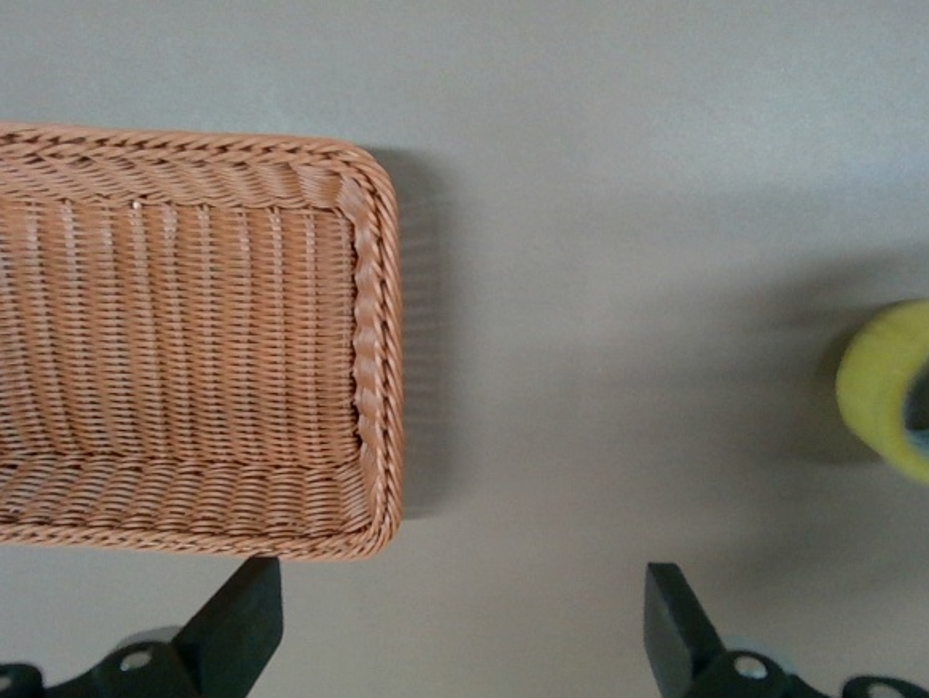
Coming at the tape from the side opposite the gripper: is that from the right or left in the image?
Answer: right
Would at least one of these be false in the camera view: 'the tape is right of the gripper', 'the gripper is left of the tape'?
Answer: no
